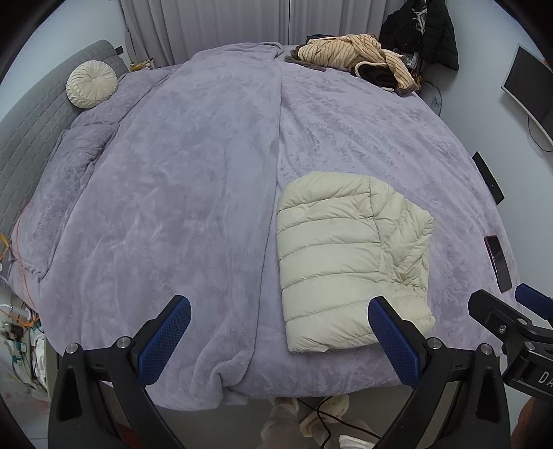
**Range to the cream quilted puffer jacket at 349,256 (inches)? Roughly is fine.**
about 11 inches

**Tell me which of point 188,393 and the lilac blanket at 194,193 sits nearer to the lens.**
point 188,393

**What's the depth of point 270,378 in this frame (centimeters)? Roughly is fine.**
about 30 centimeters

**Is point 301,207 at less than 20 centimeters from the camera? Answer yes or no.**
no

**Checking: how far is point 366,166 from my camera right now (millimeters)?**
about 487 millimeters

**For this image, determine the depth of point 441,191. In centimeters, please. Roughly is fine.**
about 46 centimeters

